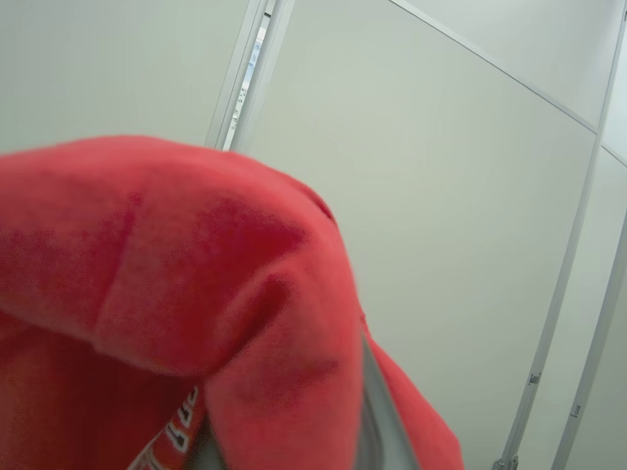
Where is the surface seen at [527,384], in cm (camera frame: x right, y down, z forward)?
(66.7, 46.7, 99.4)

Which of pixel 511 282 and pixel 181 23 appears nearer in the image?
pixel 181 23

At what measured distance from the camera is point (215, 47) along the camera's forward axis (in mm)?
549

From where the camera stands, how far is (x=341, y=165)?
0.667m

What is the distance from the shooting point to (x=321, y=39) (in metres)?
0.618

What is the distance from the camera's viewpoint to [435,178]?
76.7cm

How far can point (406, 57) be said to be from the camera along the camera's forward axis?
697 millimetres

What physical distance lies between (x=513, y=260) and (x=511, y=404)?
470 millimetres

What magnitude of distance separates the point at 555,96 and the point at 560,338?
71.4cm

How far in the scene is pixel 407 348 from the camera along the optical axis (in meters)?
0.795

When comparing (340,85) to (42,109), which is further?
(340,85)

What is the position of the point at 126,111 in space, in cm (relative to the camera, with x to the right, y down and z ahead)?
(-30.6, -20.1, 50.6)

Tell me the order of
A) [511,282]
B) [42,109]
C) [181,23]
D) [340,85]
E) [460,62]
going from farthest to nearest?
[511,282], [460,62], [340,85], [181,23], [42,109]

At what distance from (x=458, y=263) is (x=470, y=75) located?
18.29 inches

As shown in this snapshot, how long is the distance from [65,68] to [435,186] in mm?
750

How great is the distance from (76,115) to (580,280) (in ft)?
4.296

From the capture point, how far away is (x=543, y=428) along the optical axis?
950 mm

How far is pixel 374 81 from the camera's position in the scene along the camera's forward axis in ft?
2.211

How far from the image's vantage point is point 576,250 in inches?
37.71

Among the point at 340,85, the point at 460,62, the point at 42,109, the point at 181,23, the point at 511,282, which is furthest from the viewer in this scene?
the point at 511,282

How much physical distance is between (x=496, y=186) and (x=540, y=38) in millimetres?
428

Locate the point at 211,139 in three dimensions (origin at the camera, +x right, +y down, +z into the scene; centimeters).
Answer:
(-18.4, -17.1, 56.5)

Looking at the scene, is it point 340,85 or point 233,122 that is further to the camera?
point 340,85
